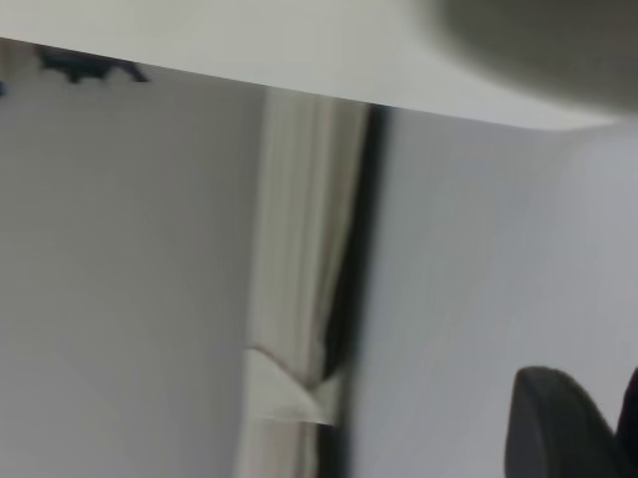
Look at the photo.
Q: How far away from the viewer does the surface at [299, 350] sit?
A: Depth: 1.14 meters.
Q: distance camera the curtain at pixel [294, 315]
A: Around 1.15 meters.
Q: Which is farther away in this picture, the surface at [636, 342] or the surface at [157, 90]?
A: the surface at [157, 90]
